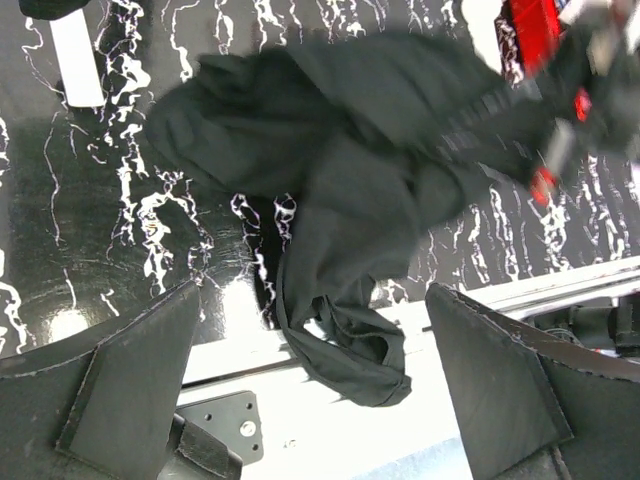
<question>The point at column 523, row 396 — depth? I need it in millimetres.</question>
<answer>Looks like 83 millimetres.</answer>
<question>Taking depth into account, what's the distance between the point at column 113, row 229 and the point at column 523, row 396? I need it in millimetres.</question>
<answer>It comes to 385 millimetres.</answer>
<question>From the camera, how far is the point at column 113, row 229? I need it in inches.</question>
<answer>Estimated at 14.8 inches.</answer>
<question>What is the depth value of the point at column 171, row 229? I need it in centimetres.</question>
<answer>Somewhere near 39.7 centimetres.</answer>
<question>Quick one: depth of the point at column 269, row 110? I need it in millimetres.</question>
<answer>Depth: 413 millimetres.</answer>
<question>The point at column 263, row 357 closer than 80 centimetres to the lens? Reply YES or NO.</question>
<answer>YES.</answer>
